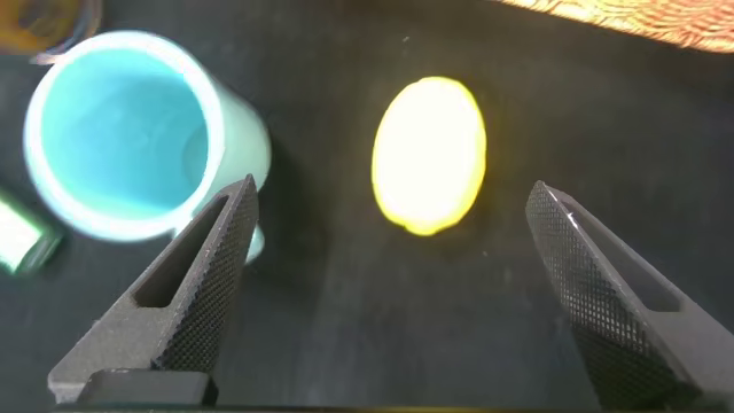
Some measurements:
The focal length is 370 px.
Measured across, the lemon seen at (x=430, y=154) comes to 5.9 centimetres.
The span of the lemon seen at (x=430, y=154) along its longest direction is 8.4 centimetres.
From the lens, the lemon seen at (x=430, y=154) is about 19.0 centimetres away.
